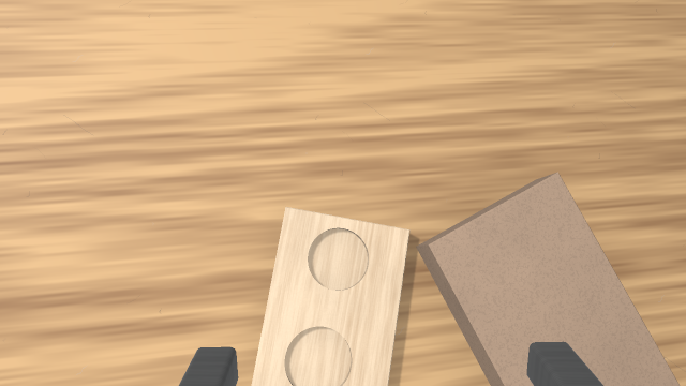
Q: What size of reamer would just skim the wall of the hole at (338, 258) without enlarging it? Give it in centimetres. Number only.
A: 3.1
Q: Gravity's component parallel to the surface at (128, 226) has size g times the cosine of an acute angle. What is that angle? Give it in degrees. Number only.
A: 90
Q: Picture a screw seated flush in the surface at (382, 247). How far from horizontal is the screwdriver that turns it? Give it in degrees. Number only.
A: 90
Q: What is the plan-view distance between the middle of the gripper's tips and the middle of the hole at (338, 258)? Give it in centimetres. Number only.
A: 2.8
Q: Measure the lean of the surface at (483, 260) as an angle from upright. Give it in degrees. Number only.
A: 90
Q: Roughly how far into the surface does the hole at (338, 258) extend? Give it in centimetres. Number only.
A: 0.4
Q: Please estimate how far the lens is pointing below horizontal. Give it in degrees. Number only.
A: 78
